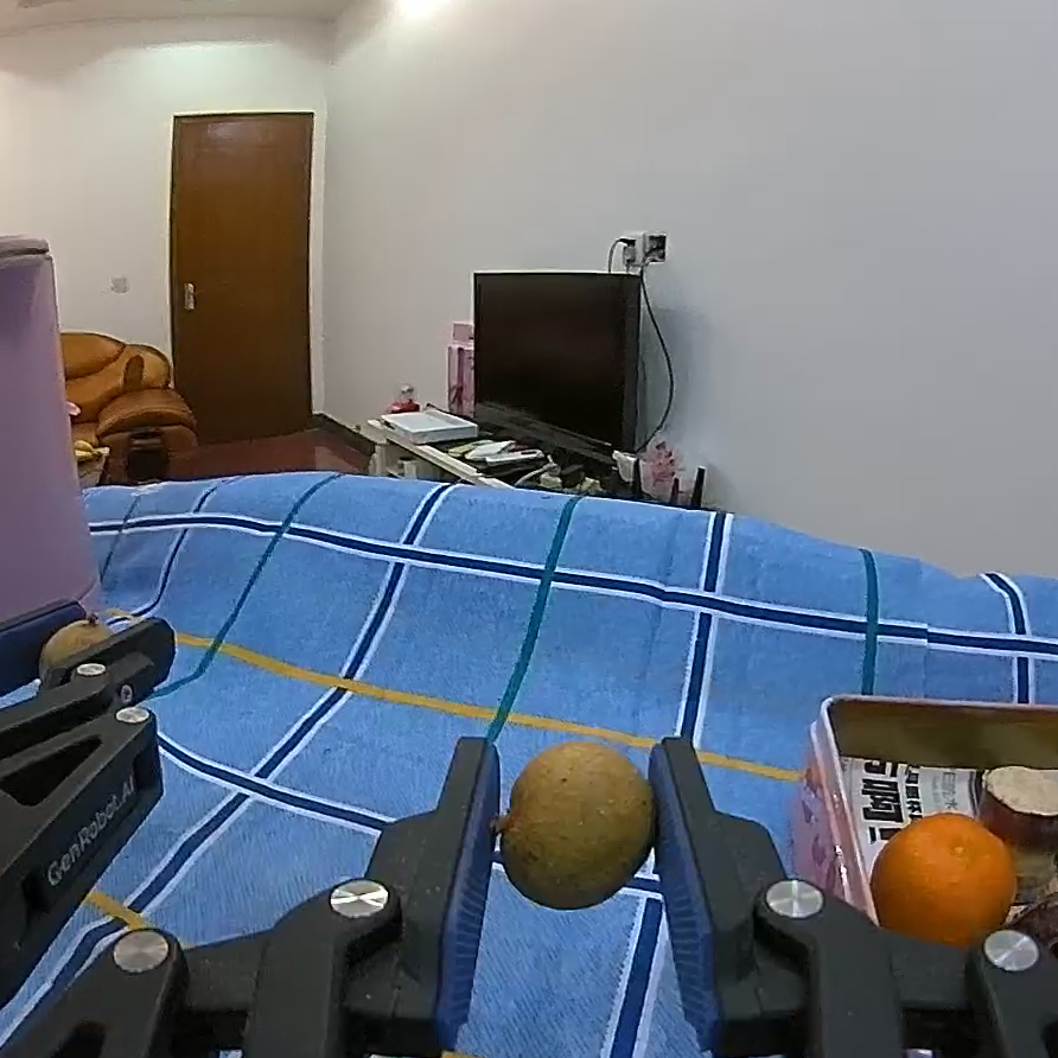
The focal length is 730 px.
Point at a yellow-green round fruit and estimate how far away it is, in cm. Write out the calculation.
Location: (580, 824)
Edge pixels: (520, 772), (629, 881)
Size in pixels = sqrt((629 - 520)**2 + (881 - 772)**2) = 154 px
Physical size ~ 2.4 cm
Depth = focal length * physical size / size in pixels = 730 * 2.4 / 154 = 11.4 cm
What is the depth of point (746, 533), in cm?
35.5
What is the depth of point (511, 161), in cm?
220.7
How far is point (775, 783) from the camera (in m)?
0.273
